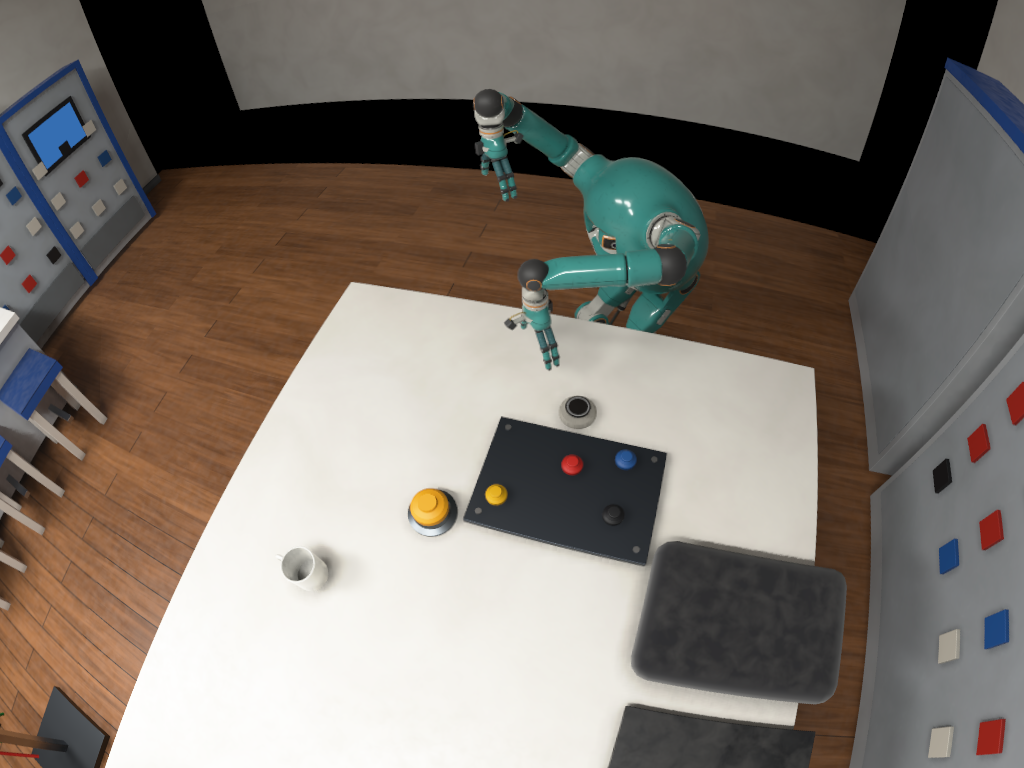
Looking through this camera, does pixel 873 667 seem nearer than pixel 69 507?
Yes

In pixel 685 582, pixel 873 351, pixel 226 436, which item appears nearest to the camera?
pixel 685 582

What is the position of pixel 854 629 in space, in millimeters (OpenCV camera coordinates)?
(1357, 973, 1609)

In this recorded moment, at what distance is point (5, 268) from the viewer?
7.917 ft

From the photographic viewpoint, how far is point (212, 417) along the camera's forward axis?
243.4 centimetres

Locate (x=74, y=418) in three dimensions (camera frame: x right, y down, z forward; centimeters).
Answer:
(-277.2, 21.9, 250.6)

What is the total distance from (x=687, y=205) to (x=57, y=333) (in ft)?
14.40

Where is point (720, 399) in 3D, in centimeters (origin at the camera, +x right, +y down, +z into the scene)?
(57.5, 4.3, 136.9)

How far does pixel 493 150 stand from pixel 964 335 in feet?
5.46

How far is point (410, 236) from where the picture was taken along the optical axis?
10.307 feet

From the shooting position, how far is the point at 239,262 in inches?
125.25

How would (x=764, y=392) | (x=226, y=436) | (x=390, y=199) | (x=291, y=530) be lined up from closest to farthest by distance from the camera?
(x=291, y=530)
(x=764, y=392)
(x=226, y=436)
(x=390, y=199)

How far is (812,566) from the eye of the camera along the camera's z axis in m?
1.00

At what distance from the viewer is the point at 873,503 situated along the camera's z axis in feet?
6.00

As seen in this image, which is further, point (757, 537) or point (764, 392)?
point (764, 392)

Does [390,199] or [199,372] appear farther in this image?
[390,199]

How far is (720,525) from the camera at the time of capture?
1162mm

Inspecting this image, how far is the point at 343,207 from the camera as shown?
3.42 metres

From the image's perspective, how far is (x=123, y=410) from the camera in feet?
8.23

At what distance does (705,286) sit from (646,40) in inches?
90.48

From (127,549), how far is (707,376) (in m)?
2.65

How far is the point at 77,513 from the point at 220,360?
4.065 ft

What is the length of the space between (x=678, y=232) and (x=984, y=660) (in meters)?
1.45
